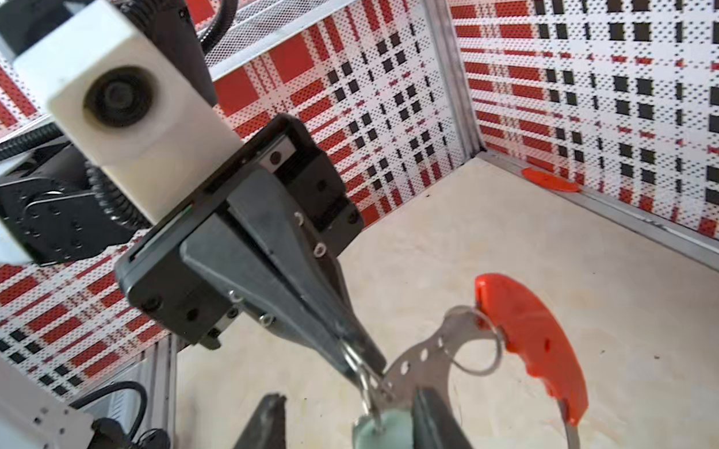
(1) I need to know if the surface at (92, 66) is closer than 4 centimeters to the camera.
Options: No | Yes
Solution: No
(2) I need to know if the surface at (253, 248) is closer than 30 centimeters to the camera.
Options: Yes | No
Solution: Yes
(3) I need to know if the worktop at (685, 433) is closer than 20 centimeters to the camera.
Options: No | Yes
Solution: No
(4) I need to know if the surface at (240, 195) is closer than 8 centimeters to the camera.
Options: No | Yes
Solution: No
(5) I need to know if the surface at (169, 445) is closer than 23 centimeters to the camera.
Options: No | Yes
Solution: No
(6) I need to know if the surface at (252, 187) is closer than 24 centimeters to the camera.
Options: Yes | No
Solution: Yes
